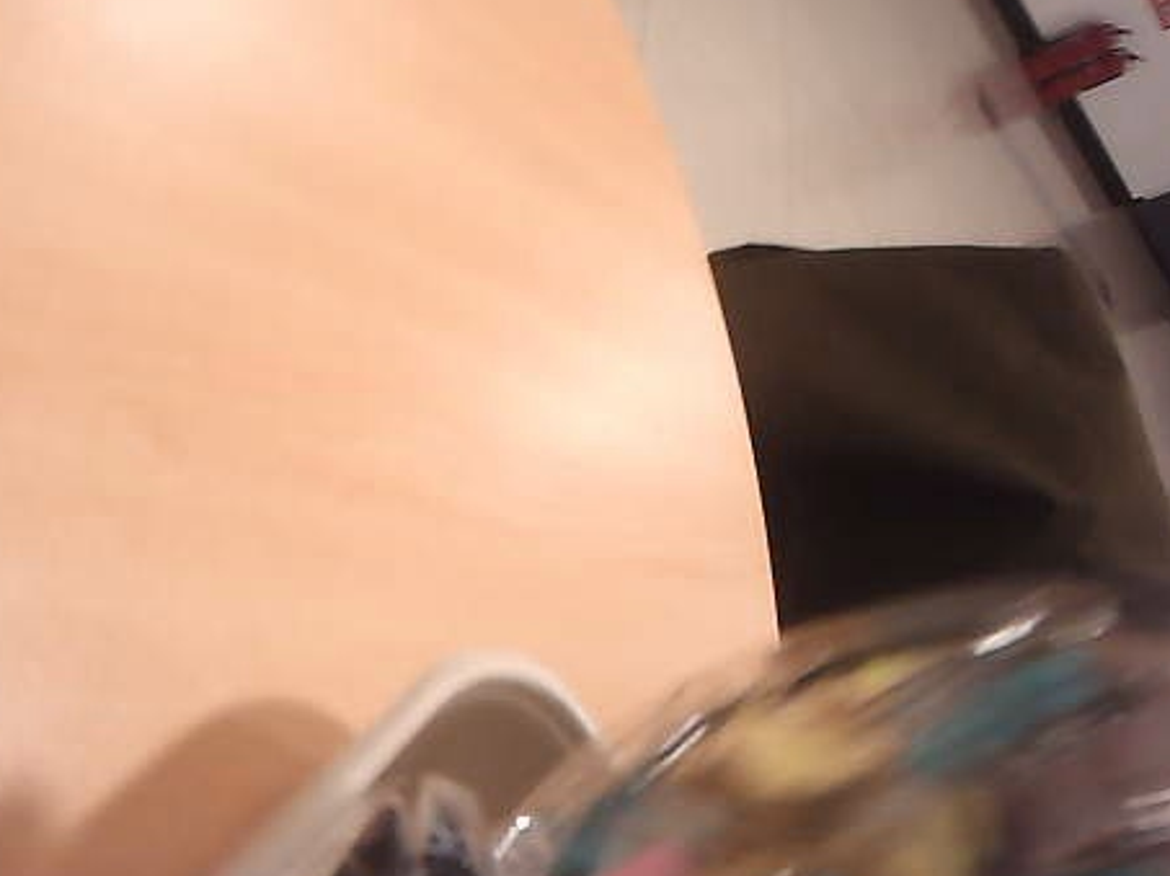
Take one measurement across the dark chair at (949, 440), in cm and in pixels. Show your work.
True size ≈ 20.6 cm
Opposite edges: (943, 247), (954, 581)
Size in pixels = √((954 − 943)² + (581 − 247)²) = 334 px
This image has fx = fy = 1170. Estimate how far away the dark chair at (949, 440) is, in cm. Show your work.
Distance = focal length × true size / size in pixels = 1170 × 20.6 / 334 = 72.2 cm
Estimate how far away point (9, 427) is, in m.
0.22
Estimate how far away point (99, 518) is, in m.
0.23
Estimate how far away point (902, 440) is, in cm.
65.5
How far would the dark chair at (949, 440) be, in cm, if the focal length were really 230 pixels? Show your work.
Distance = focal length × true size / size in pixels = 230 × 20.6 / 334 = 14.2 cm
